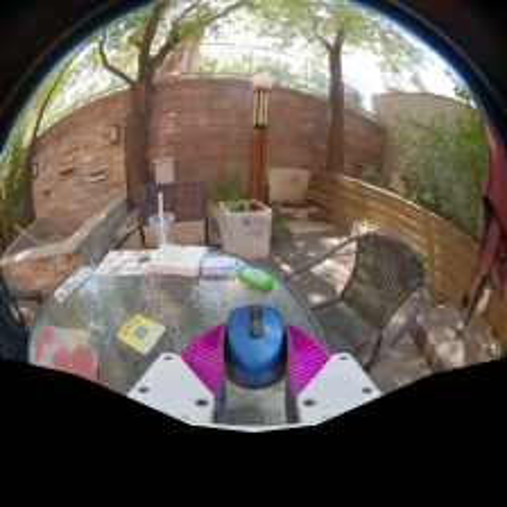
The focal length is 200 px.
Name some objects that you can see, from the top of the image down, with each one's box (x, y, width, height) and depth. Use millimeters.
1. wooden lamp post: [249, 72, 25, 129]; 1623 mm
2. brown wooden chair: [115, 181, 95, 68]; 1187 mm
3. white square planter: [220, 199, 52, 59]; 1839 mm
4. clear plastic cup: [149, 213, 25, 36]; 572 mm
5. gray wicker chair: [283, 233, 143, 138]; 783 mm
6. open white book: [147, 244, 61, 32]; 543 mm
7. green plastic case: [238, 267, 36, 20]; 509 mm
8. yellow QR code card: [118, 315, 47, 38]; 331 mm

